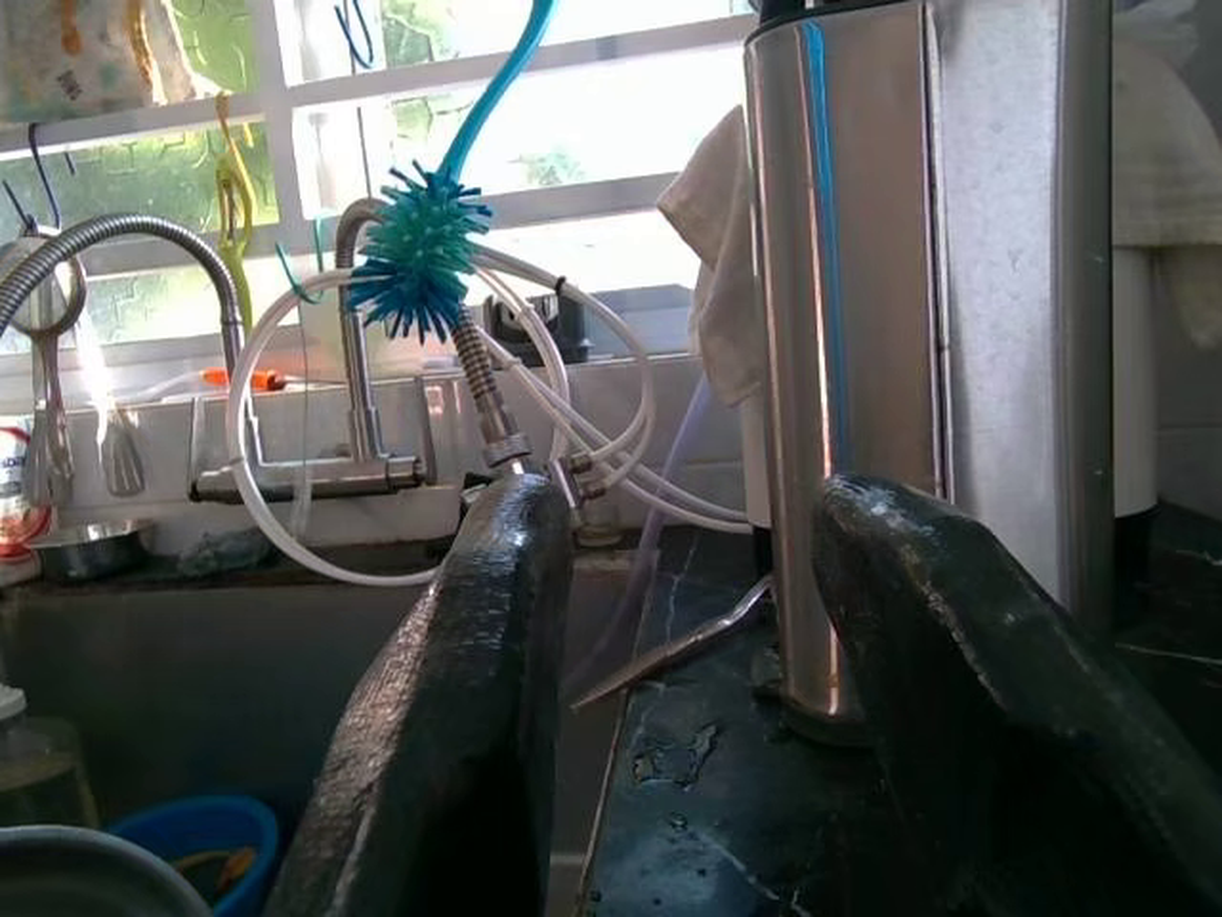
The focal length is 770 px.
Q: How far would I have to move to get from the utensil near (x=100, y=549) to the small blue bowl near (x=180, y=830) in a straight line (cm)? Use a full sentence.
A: The distance of the utensil near (x=100, y=549) from the small blue bowl near (x=180, y=830) is about 22.3 cm.
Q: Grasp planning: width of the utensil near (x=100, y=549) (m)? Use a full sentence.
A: A gripper closing on the utensil near (x=100, y=549) needs an opening of about 0.045 m.
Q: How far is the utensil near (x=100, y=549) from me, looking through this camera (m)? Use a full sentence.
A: Along the camera's viewing axis, the utensil near (x=100, y=549) is 0.594 m out.
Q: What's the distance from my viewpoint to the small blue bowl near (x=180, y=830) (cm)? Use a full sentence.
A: Looking through the camera, the small blue bowl near (x=180, y=830) is about 57.5 cm away.
